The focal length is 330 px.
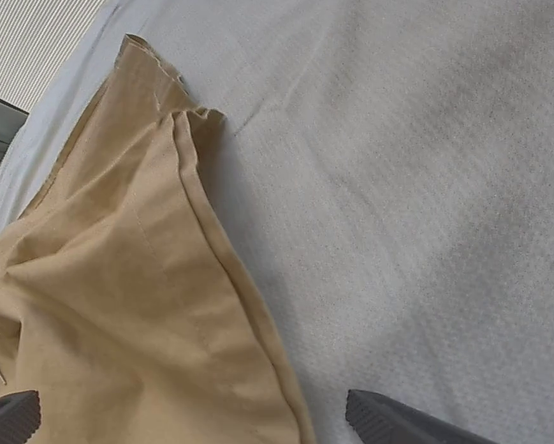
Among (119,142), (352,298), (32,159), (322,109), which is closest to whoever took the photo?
(352,298)

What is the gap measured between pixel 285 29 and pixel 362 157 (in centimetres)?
10.0

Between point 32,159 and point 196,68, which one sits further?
point 32,159

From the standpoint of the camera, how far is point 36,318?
0.135 meters

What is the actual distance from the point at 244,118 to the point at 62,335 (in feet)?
0.472

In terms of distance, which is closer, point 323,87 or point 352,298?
point 352,298

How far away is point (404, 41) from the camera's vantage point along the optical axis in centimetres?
11.9

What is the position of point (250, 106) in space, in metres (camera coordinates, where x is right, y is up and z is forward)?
(-0.012, 0.059, 0.163)

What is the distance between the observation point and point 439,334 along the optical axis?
0.085 meters

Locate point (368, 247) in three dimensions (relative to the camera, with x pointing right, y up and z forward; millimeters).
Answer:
(29, -8, 104)

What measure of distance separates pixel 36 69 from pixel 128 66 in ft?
3.878

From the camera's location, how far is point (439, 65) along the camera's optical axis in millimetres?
107

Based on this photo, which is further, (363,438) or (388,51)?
(388,51)

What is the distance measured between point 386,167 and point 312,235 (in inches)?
1.33

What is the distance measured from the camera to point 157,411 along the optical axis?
0.426 ft

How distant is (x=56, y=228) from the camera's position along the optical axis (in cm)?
19.1

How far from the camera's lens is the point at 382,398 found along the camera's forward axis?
3.28 inches

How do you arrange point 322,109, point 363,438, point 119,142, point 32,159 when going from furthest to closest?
point 32,159
point 119,142
point 322,109
point 363,438

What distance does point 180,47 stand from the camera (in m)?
0.246

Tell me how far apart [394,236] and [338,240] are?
1.9 centimetres

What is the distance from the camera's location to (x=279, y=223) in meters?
0.129

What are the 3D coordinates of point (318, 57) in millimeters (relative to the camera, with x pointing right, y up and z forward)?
(21, 74, 145)

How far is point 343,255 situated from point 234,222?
0.179ft
